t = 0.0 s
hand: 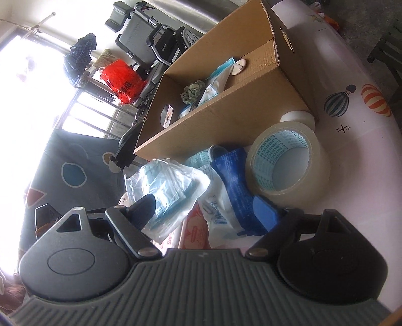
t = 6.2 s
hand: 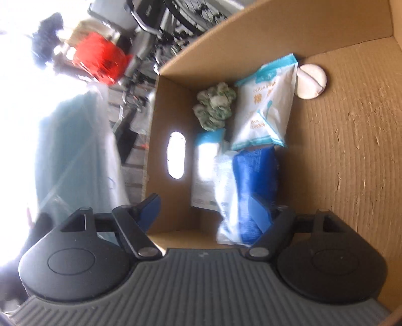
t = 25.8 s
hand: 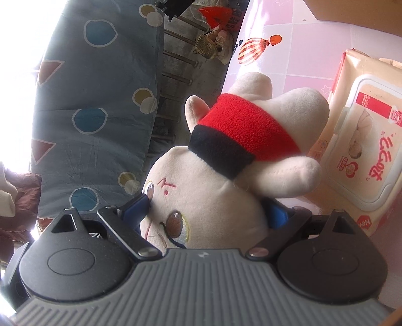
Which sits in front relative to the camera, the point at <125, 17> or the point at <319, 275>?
The point at <319, 275>.

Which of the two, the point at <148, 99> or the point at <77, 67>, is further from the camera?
The point at <148, 99>.

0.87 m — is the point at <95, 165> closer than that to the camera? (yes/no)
No.

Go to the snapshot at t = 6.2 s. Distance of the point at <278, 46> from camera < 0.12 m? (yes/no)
No.

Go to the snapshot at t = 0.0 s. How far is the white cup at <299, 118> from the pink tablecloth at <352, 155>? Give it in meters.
Around 0.093 m.

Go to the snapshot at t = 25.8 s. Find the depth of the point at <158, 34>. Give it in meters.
Around 1.039 m.

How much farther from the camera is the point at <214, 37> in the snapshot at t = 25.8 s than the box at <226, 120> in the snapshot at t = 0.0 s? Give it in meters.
0.743 m.

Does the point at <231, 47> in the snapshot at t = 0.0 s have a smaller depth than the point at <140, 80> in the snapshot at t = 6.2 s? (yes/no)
Yes.

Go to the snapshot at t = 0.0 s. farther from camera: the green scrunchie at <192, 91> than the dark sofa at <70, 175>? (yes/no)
No.

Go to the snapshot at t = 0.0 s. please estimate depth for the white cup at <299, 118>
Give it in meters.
Around 0.234 m.

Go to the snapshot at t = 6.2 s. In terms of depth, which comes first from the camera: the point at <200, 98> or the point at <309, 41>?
The point at <309, 41>.

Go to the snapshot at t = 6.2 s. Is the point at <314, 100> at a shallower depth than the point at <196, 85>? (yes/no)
Yes.

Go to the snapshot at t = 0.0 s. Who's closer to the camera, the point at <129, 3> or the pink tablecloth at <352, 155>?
The pink tablecloth at <352, 155>.

